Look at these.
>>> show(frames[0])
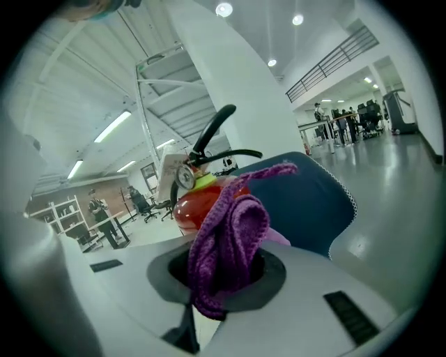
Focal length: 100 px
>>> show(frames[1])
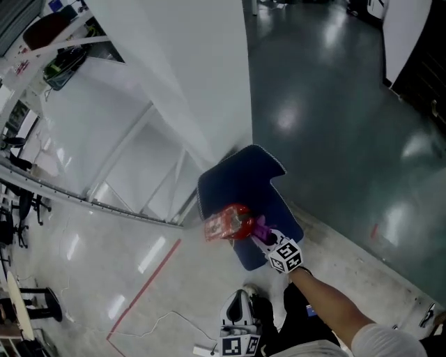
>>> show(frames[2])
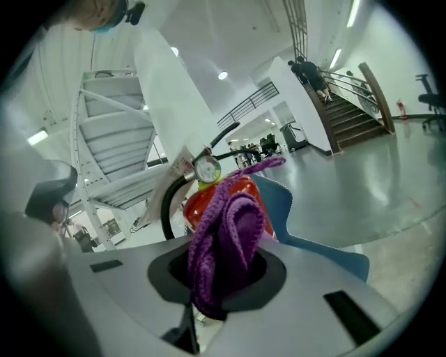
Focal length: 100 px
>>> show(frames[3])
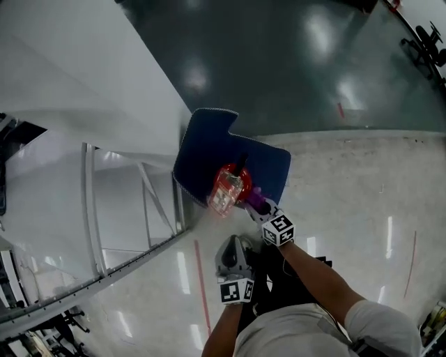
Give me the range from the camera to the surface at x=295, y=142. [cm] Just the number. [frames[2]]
320.8
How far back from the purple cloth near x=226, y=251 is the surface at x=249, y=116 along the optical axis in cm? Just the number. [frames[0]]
27.4
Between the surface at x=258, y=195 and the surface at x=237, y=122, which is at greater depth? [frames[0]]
surface at x=237, y=122
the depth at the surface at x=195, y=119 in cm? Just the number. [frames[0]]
105.6
